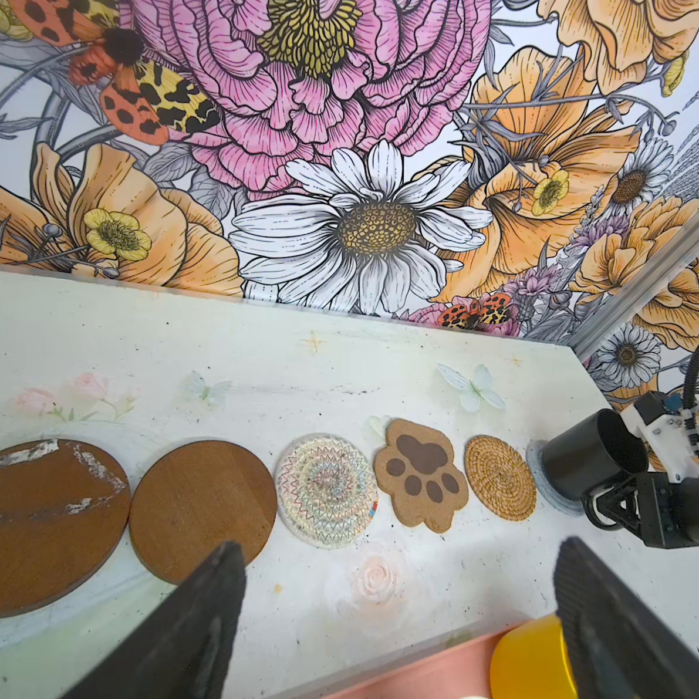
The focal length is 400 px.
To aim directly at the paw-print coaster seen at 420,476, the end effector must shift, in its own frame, down.
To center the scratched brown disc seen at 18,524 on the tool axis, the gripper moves 25.3 cm left and 13.3 cm down.
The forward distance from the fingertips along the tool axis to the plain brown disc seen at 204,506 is 17.1 cm.
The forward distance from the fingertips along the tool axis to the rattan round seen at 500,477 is 31.3 cm.
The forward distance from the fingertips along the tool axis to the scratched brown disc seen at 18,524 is 12.5 cm.
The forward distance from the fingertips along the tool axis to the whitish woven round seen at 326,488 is 22.2 cm.
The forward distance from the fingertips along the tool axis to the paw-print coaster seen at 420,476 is 27.2 cm.
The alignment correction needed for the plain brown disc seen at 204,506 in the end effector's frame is 15.8 cm left and 17.0 cm down.
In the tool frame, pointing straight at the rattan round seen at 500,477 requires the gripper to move down.
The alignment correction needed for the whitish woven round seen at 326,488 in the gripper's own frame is 7.0 cm left and 20.5 cm down.
